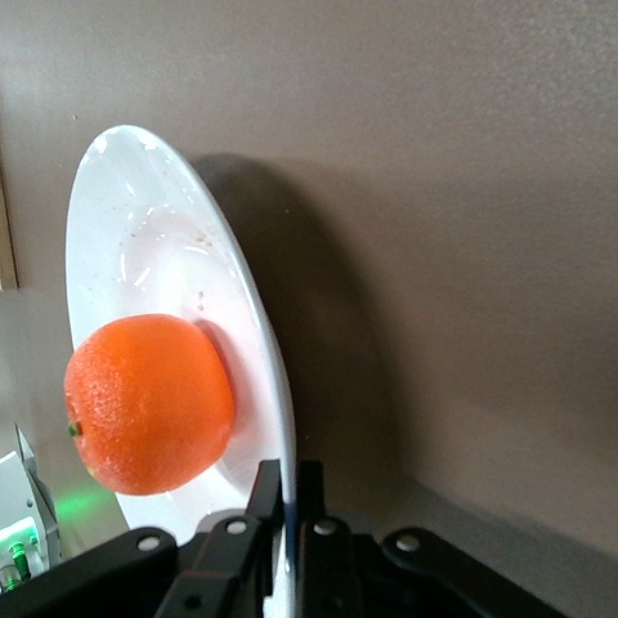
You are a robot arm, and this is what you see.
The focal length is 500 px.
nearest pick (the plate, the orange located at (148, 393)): the orange
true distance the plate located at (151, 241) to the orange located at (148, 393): 81 millimeters
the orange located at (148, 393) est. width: 63 millimeters
